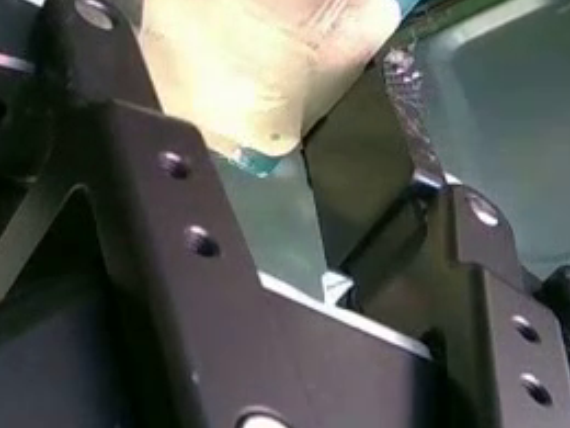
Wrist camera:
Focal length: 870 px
d(pixel (220, 82), pixel (408, 369)) (cm): 6.6
estimated depth of pixel (474, 238) (cm): 12.0
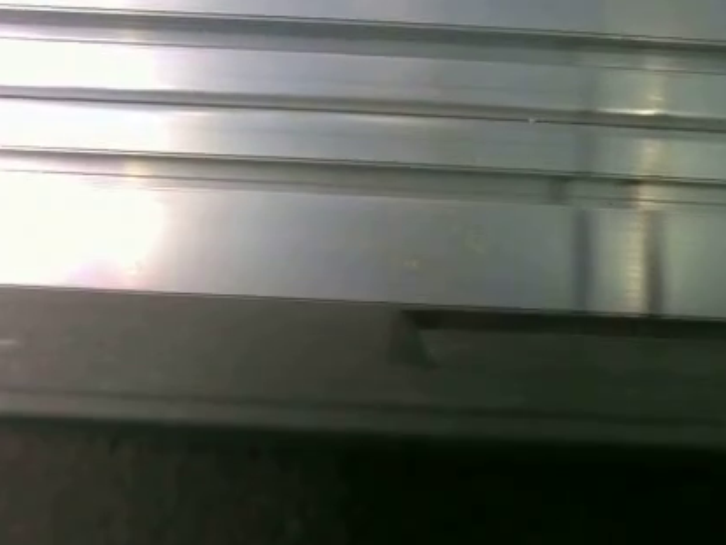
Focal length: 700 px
d(pixel (342, 169), pixel (526, 28)) (cm): 7.2
estimated depth of pixel (263, 176) (cm): 23.3
